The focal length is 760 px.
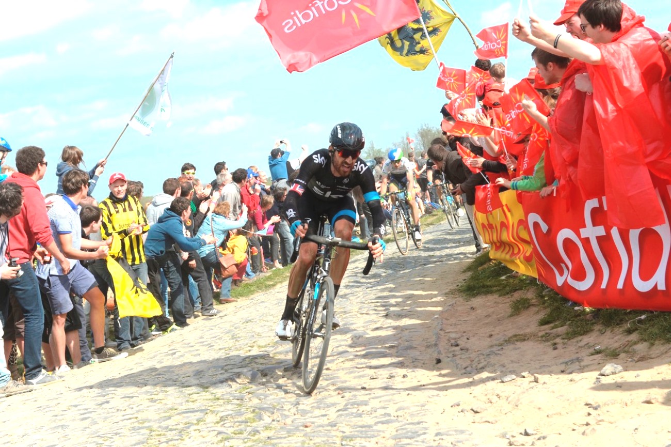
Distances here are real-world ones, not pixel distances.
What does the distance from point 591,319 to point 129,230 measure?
278 inches

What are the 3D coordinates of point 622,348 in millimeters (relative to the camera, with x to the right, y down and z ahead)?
(2193, 955, 5848)

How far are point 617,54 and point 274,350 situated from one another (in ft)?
17.6

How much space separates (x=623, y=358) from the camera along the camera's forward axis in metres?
5.67

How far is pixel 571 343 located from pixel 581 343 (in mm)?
114

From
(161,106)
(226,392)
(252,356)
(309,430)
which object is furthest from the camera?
(161,106)

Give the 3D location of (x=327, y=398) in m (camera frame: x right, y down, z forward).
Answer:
(-0.07, 1.51, 6.61)

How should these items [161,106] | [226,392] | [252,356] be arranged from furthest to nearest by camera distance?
1. [161,106]
2. [252,356]
3. [226,392]

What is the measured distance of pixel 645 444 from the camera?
428 centimetres

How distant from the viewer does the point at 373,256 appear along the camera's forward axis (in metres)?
6.93

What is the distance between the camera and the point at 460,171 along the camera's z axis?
11828 mm

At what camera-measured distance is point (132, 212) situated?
37.9ft

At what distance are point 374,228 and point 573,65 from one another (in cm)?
228

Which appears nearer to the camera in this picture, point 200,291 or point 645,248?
point 645,248

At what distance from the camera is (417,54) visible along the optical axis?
43.8 feet

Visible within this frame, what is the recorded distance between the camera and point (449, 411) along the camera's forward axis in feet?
18.4

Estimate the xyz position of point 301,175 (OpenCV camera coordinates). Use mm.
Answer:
(-326, -463, 7375)

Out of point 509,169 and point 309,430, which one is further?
point 509,169

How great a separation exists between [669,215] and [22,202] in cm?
697

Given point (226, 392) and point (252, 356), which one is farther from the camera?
point (252, 356)

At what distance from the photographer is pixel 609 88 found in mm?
5289

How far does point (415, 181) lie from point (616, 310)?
22259 millimetres

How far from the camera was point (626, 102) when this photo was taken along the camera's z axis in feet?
17.2
